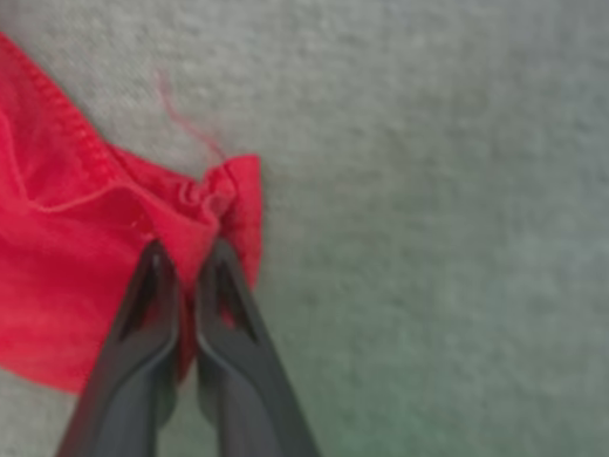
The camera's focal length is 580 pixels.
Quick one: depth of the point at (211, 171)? Approx. 104 millimeters.
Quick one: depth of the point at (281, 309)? Approx. 105 millimeters.
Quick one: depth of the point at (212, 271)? Approx. 88 millimeters.
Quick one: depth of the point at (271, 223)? Approx. 106 millimeters.
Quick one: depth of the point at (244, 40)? Approx. 108 millimeters.
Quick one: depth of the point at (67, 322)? Approx. 95 millimeters.
